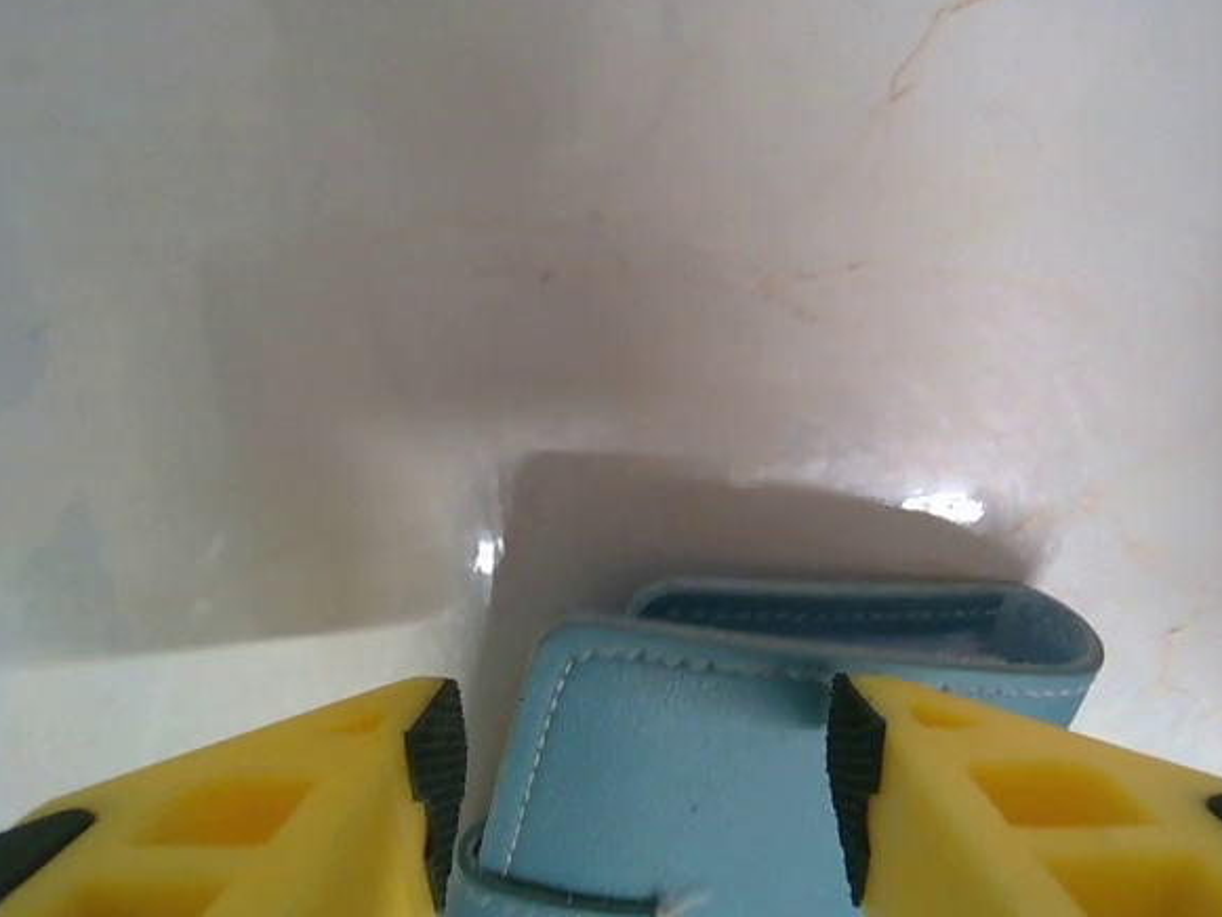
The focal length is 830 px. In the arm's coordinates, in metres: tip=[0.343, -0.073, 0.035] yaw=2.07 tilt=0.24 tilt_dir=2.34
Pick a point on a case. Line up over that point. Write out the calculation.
Case: pixel (674, 751)
Going straight down, the gripper lands at: (648, 718)
Error right in the picture ≈ 0.003 m
Error up in the picture ≈ -0.001 m
Picture right, in the arm's axes = (cos(yaw), sin(yaw)) = (cos(2.07), sin(2.07)) = (-0.479, 0.878)
Picture up, in the arm's axes = (-sin(yaw), cos(yaw)) = (-0.878, -0.479)
Move = error right × picture right + error up × picture up = 0.003 × (-0.479, 0.878) + (-0.001) × (-0.878, -0.479) = (-0.001, 0.003) m
New position = tip + move = (0.343, -0.073) + (-0.001, 0.003) = (0.342, -0.070) m
Distance to move = √((-0.001)² + 0.003²) = 0.003 m
Lined up before moving (within 0.02 m)? 0.003 < 0.02, so yes
